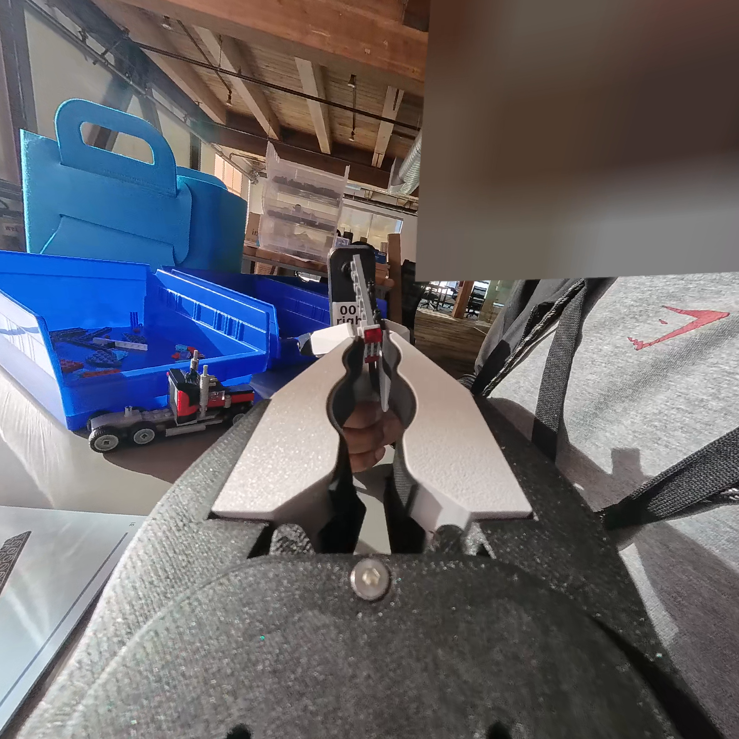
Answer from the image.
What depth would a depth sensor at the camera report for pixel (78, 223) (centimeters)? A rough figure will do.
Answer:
56cm
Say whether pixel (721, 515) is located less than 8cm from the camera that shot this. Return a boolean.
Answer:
False
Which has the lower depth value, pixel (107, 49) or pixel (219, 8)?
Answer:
Pixel (219, 8)
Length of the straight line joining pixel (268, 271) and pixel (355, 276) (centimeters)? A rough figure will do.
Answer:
323cm
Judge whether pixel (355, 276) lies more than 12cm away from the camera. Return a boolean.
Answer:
True
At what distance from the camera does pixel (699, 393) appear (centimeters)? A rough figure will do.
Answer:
15cm
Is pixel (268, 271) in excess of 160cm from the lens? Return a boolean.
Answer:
True
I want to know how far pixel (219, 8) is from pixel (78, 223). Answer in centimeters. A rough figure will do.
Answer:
395cm
